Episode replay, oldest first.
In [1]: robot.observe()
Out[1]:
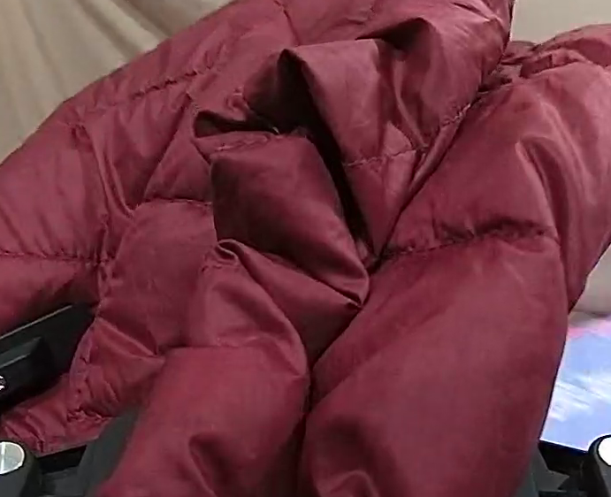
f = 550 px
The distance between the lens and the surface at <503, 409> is 0.078 metres.
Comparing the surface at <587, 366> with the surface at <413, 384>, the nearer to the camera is the surface at <413, 384>.
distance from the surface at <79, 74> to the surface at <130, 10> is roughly 0.124 metres
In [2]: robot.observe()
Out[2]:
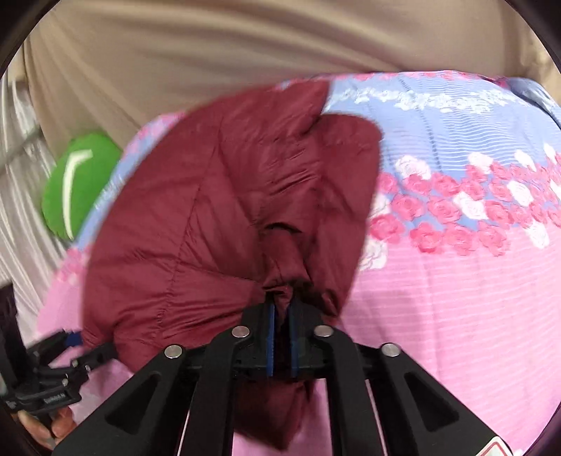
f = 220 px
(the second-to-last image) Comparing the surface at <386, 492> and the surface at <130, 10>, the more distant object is the surface at <130, 10>.
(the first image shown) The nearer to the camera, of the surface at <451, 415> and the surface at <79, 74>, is the surface at <451, 415>.
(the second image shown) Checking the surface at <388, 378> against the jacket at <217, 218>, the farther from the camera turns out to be the jacket at <217, 218>.
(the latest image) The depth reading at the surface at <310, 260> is 0.112 metres.
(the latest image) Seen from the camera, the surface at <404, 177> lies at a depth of 0.159 metres.
